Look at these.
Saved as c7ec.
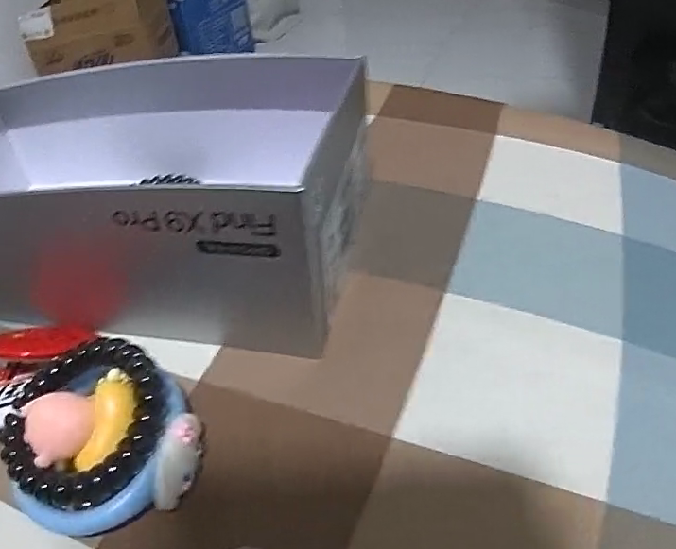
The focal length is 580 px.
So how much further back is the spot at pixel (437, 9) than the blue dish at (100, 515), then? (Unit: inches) 62.5 inches.
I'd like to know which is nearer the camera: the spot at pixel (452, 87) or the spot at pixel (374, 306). The spot at pixel (374, 306).
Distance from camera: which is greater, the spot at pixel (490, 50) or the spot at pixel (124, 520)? The spot at pixel (490, 50).
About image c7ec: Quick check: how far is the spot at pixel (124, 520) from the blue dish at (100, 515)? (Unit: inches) 0.3 inches.
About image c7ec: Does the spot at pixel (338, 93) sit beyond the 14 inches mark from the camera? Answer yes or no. No.
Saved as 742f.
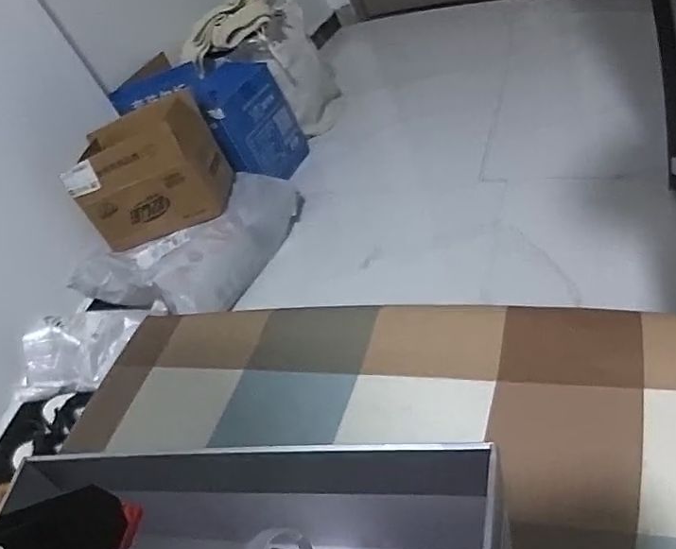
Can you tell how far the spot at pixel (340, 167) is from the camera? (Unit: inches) 53.3 inches.
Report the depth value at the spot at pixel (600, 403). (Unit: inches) 8.2 inches.
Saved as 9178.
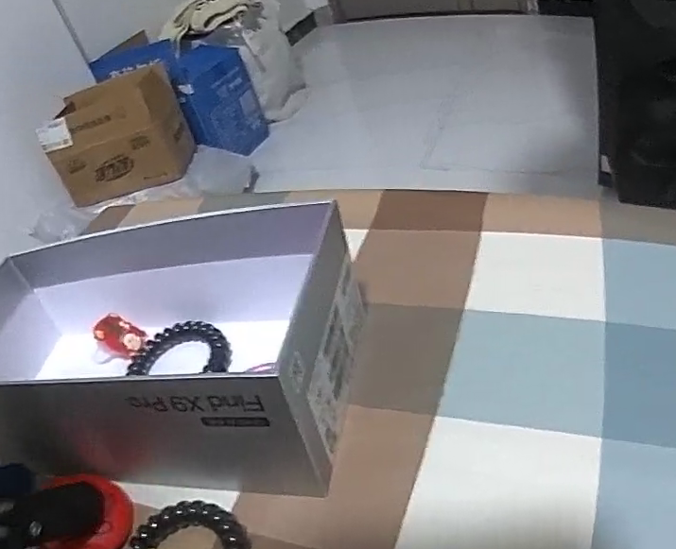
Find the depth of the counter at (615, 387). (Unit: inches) 8.1 inches.
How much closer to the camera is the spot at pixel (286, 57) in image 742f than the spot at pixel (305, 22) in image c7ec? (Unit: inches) 9.8 inches.
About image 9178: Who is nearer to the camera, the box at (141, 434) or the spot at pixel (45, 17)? The box at (141, 434).
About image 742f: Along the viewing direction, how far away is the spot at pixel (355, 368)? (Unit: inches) 10.4 inches.
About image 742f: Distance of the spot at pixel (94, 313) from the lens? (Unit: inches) 40.9 inches.
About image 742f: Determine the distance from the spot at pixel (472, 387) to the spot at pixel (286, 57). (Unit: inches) 51.9 inches.
